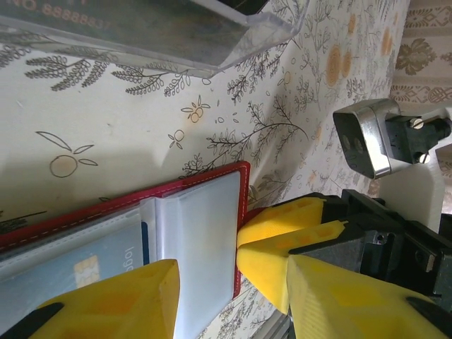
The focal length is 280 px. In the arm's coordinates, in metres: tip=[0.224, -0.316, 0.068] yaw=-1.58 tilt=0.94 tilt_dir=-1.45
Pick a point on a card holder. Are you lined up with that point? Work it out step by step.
Card holder: at (177, 185)
Where the gripper would land if lowered vertically: (150, 229)
Offset right in the picture ≈ 0.021 m
Offset up in the picture ≈ 0.013 m
Picture right, in the arm's axes = (cos(yaw), sin(yaw)) = (cos(-1.58), sin(-1.58)) = (-0.009, -1.000)
Picture up, in the arm's axes = (-sin(yaw), cos(yaw)) = (1.000, -0.009)
Move = offset right * picture right + offset up * picture up = 0.021 * (-0.009, -1.000) + 0.013 * (1.000, -0.009) = (0.013, -0.021) m
New position = tip + move = (0.224, -0.316) + (0.013, -0.021) = (0.237, -0.337) m
Length of the move = sqrt(0.013^2 + (-0.021)^2) = 0.025 m
Lined up (within 0.02 m)? 0.025 >= 0.02, so no
